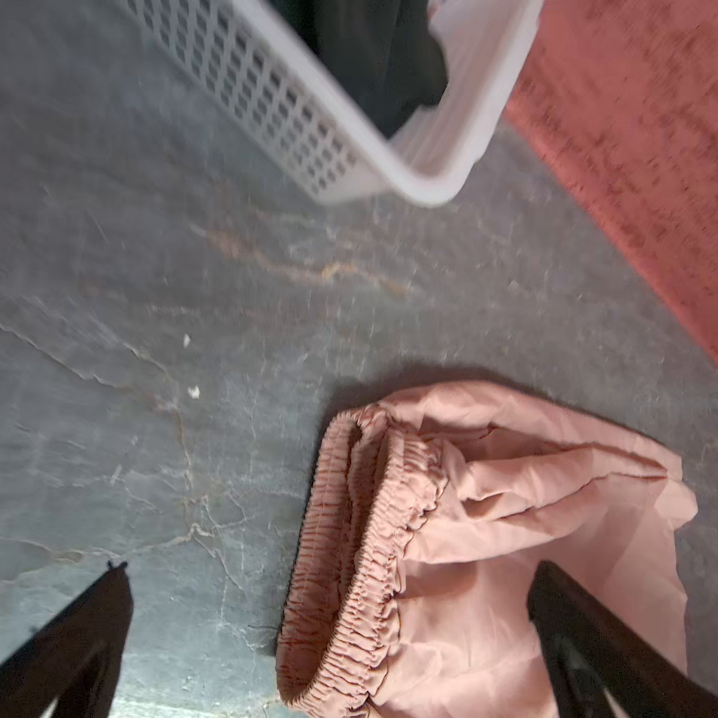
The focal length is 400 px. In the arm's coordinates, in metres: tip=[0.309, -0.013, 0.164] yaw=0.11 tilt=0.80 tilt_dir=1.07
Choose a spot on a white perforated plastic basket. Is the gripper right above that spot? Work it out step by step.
White perforated plastic basket: pixel (230, 40)
Where the gripper would land: (181, 494)
Offset right in the image ~ -0.004 m
Offset up in the image ~ 0.212 m
Image right, in the arm's axes = (cos(yaw), sin(yaw)) = (cos(0.11), sin(0.11)) = (0.994, 0.110)
Image up, in the arm's axes = (-sin(yaw), cos(yaw)) = (-0.110, 0.994)
Move = offset right * image right + offset up * image up = -0.004 * (0.994, 0.110) + 0.212 * (-0.110, 0.994) = (-0.027, 0.210) m
Target = tip + move = (0.309, -0.013) + (-0.027, 0.210) = (0.282, 0.197) m
Distance to move = sqrt((-0.027)**2 + 0.210**2) = 0.212 m
Lined up (within 0.02 m)? 0.212 >= 0.02, so no
